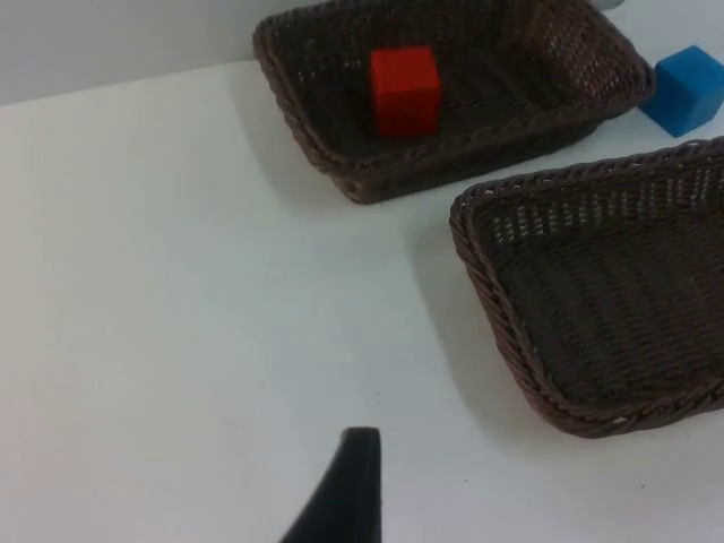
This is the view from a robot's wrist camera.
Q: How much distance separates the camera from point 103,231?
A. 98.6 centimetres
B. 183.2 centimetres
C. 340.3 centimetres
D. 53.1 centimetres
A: D. 53.1 centimetres
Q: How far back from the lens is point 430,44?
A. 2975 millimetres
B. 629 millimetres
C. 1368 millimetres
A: B. 629 millimetres
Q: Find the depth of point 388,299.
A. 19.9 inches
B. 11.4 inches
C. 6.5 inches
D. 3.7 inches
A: A. 19.9 inches
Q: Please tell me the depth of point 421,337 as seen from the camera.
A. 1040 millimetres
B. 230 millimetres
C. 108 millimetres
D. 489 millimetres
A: D. 489 millimetres
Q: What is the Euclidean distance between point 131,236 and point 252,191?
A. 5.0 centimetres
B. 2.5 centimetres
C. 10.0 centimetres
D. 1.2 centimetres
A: C. 10.0 centimetres
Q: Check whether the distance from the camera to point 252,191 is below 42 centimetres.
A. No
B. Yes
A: A. No
